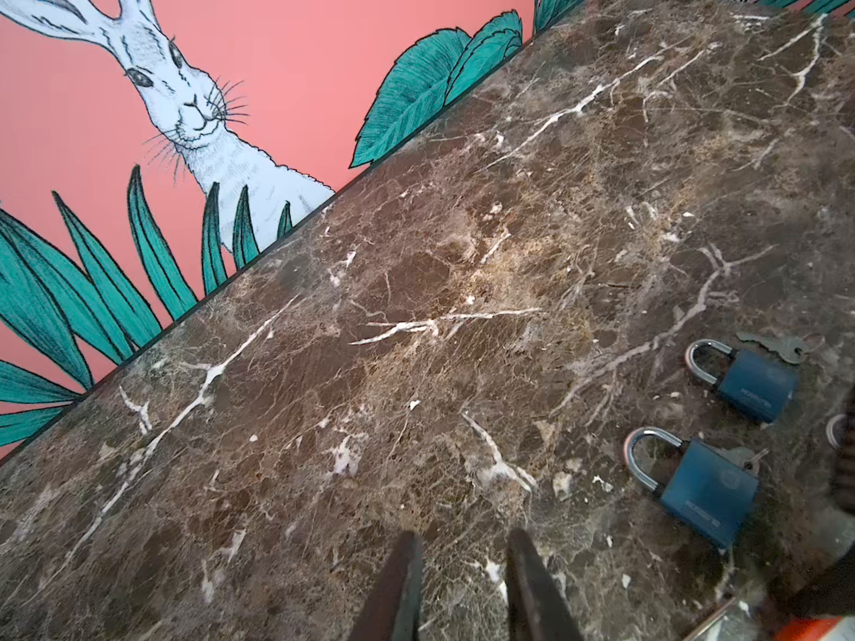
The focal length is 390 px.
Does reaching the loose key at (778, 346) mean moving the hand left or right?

Right

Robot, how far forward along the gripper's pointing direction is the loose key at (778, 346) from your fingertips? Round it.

7 inches

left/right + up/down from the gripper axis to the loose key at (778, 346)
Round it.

9 inches right; 2 inches down

